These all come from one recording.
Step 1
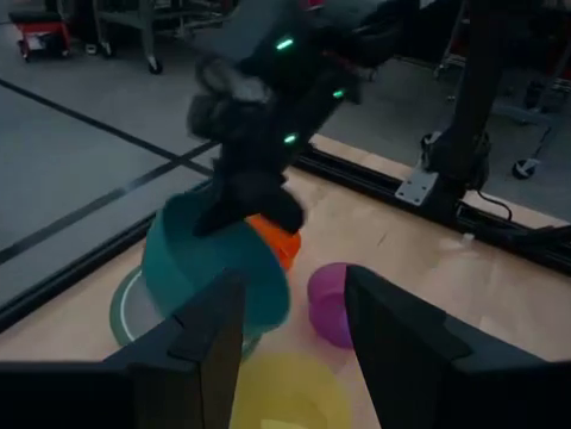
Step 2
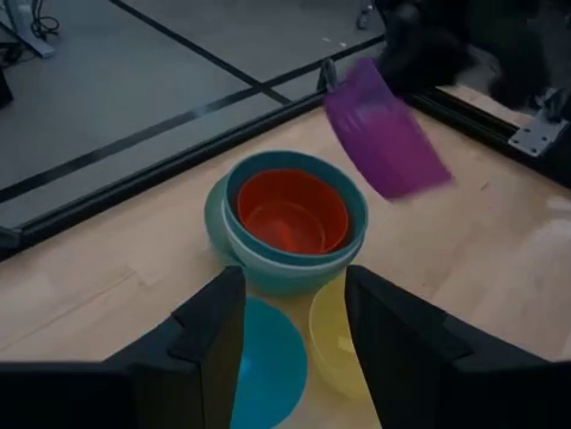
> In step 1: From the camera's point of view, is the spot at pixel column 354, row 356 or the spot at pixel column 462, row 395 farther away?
Of the spot at pixel column 462, row 395 and the spot at pixel column 354, row 356, the one farther from the camera is the spot at pixel column 354, row 356.
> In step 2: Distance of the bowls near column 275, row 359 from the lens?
From the lens, the bowls near column 275, row 359 are about 359 mm away.
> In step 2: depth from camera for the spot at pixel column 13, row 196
Measured from the camera, the spot at pixel column 13, row 196 is 1434 mm away.
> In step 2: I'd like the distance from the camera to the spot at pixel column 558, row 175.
The range from the camera to the spot at pixel column 558, row 175 is 649 mm.
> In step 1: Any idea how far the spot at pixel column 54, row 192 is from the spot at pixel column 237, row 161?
In the real scene, the spot at pixel column 54, row 192 and the spot at pixel column 237, row 161 are separated by 1922 mm, point to point.
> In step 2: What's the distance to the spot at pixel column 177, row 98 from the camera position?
The picture puts the spot at pixel column 177, row 98 at a depth of 2081 mm.
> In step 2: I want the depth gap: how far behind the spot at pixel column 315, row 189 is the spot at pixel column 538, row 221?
Along the viewing axis, the spot at pixel column 538, row 221 lies beyond the spot at pixel column 315, row 189 by 133 mm.
